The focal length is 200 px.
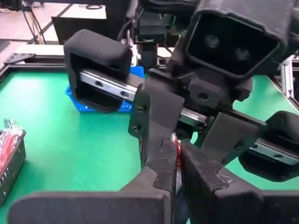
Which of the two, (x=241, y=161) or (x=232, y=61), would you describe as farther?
(x=241, y=161)

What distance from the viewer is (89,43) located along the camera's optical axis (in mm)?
125

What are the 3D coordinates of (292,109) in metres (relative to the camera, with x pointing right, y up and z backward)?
(0.343, 0.007, -0.462)

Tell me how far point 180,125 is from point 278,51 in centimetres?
7.5

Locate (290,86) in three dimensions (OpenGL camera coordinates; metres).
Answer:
(0.368, 0.066, -0.504)

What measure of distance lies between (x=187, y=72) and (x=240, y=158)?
8.7 cm

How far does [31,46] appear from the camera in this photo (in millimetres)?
649

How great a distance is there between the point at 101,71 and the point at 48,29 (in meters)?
3.035

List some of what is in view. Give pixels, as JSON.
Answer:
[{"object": "small candy", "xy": [178, 154]}]

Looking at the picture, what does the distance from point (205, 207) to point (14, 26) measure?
155.25 inches

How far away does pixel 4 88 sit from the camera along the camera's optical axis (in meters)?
0.492

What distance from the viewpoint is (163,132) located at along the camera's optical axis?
0.118 metres

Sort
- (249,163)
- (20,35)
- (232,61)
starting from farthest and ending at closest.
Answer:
1. (20,35)
2. (249,163)
3. (232,61)

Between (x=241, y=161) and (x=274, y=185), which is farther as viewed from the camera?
(x=274, y=185)

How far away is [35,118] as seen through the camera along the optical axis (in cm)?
41.8

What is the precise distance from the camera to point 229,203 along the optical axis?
4.6 centimetres

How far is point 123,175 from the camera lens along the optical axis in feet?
1.065

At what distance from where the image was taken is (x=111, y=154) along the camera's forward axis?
1.166 ft
